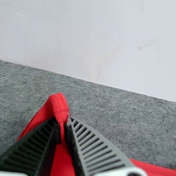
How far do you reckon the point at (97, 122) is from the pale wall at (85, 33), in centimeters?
approximately 14.8 centimeters
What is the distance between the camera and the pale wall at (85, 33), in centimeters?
approximately 29.0 centimeters
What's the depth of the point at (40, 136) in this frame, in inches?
approximately 4.2 inches
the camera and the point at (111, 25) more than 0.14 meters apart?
yes
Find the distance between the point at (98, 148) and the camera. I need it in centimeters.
approximately 9.5 centimeters
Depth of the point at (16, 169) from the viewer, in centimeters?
approximately 7.8 centimeters
